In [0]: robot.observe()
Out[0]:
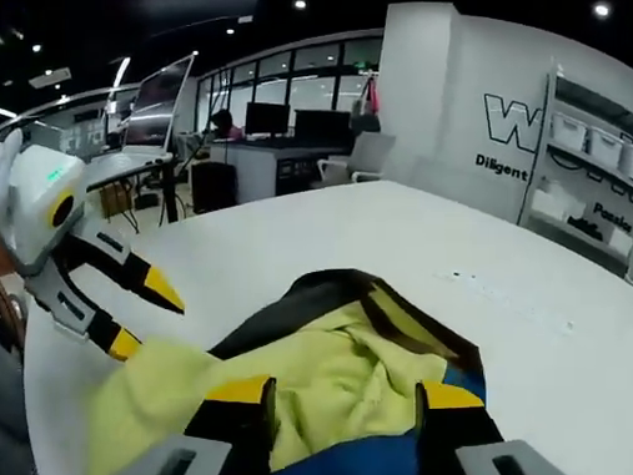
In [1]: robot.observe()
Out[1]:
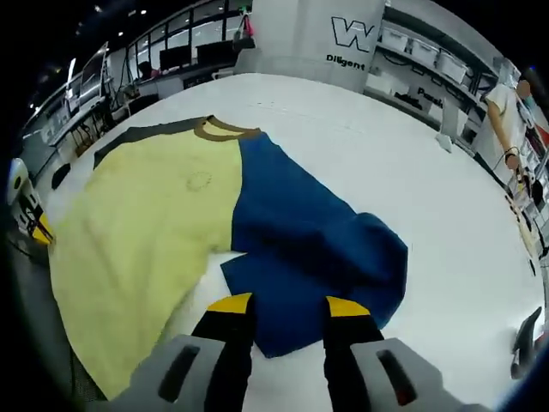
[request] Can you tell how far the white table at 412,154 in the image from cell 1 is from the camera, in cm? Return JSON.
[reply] {"value_cm": 32.7}
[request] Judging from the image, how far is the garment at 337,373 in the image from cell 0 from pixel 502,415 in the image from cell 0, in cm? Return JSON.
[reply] {"value_cm": 16.0}
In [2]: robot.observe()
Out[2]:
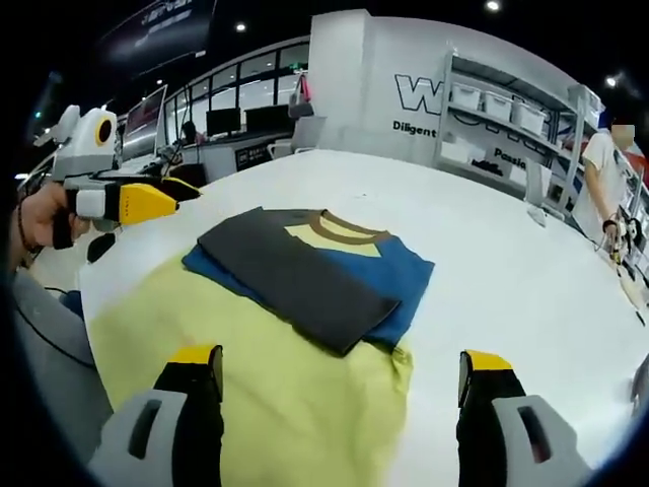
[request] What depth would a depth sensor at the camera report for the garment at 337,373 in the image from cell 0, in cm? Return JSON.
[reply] {"value_cm": 20.1}
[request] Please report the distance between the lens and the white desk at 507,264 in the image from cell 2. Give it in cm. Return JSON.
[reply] {"value_cm": 29.9}
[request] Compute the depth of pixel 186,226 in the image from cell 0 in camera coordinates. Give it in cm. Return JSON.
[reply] {"value_cm": 47.5}
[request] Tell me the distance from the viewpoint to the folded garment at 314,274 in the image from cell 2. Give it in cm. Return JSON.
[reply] {"value_cm": 25.3}
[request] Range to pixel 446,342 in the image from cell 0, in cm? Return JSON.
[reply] {"value_cm": 21.2}
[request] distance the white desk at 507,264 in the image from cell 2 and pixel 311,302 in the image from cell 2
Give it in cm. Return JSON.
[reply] {"value_cm": 34.7}
